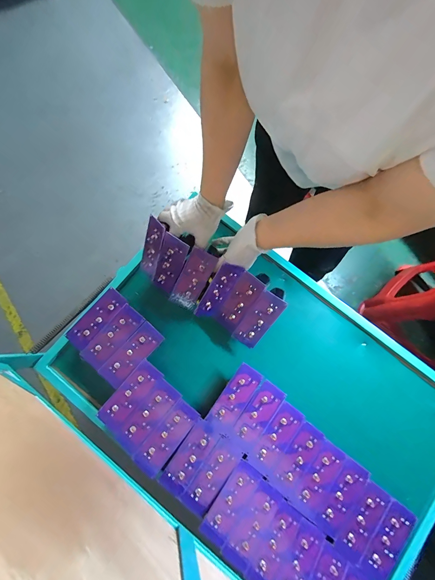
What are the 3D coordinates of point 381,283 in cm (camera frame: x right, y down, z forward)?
(74.0, -3.0, 124.8)

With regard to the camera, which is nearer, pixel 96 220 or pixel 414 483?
pixel 414 483

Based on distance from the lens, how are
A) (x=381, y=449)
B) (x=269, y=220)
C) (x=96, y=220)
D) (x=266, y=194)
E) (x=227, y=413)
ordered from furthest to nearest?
(x=96, y=220)
(x=266, y=194)
(x=381, y=449)
(x=227, y=413)
(x=269, y=220)

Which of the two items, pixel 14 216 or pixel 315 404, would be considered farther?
pixel 14 216

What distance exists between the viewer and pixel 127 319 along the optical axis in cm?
58.6

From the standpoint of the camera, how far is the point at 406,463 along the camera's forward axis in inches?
24.46

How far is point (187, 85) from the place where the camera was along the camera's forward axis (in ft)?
4.773

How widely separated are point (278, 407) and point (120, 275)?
0.452m

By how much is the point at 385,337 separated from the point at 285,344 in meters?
0.312

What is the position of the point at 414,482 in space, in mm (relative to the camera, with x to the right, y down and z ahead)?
(431, 422, 604)

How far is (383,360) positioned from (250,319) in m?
0.361

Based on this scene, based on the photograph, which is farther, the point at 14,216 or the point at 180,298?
the point at 14,216

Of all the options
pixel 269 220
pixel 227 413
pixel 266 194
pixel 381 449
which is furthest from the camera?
pixel 266 194

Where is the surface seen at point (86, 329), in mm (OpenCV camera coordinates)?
(-272, 83, 575)

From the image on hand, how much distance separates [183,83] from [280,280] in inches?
53.09

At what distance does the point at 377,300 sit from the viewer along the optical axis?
1.175 metres

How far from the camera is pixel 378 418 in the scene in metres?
0.659

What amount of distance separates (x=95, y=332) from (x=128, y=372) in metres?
0.111

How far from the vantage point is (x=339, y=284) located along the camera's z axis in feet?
4.241

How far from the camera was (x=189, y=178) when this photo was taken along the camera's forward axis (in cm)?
137.0

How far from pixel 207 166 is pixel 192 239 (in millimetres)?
130

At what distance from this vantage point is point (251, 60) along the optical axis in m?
0.252

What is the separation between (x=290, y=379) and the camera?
2.272 ft
